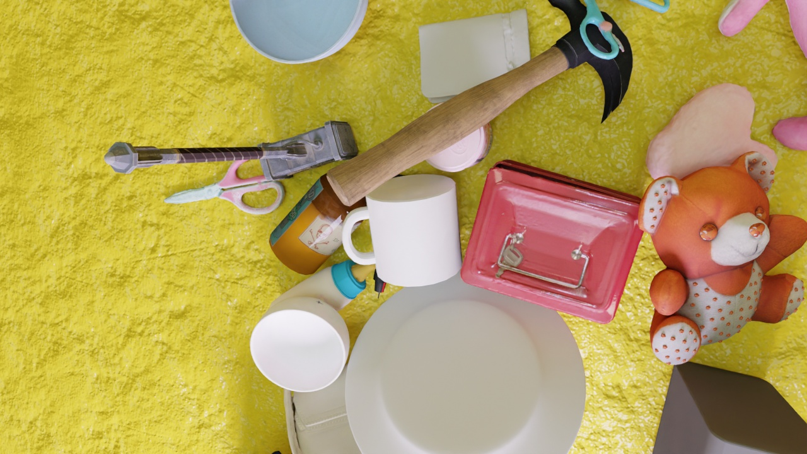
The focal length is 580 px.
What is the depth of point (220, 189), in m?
0.703
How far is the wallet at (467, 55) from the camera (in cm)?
59.6
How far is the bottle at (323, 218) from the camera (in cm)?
64.2
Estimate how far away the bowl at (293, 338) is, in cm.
63.2
